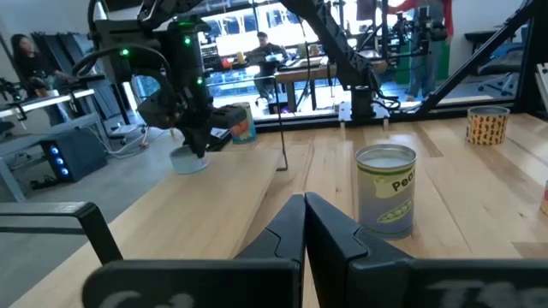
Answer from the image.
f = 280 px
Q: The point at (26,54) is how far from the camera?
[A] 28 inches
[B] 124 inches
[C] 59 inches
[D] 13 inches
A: [B] 124 inches
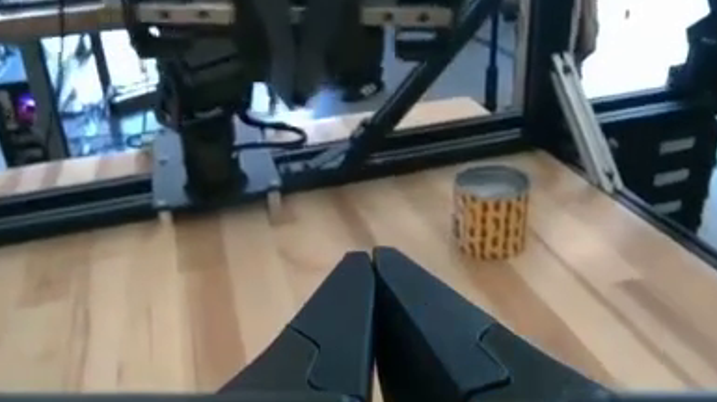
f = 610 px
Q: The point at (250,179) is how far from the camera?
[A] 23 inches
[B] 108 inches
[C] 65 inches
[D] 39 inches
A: [A] 23 inches
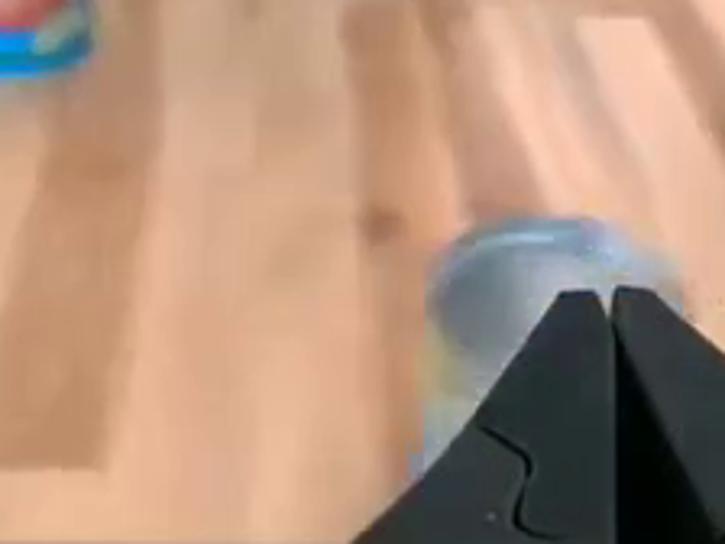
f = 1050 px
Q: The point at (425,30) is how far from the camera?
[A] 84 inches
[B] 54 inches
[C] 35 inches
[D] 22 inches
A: [D] 22 inches
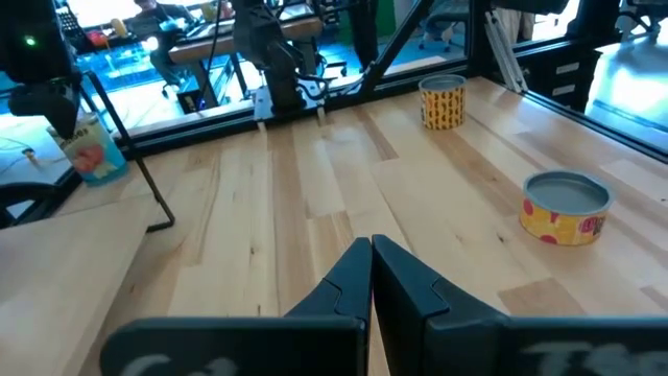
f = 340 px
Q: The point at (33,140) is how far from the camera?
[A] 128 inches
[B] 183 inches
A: [A] 128 inches
